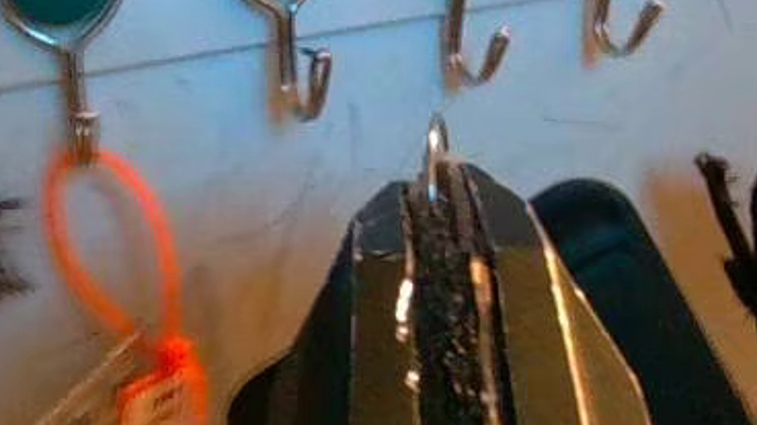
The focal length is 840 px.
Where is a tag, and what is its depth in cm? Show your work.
Location: (154, 399)
Endpoints: (120, 413), (179, 413)
Size in the image = 179 − 120 = 59 px
Real size ≈ 1.2 cm
Depth = focal length × real size / size in the image = 840 × 1.2 / 59 = 17.1 cm
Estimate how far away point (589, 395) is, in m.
0.071
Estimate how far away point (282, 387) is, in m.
0.079
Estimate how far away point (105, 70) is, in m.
0.157
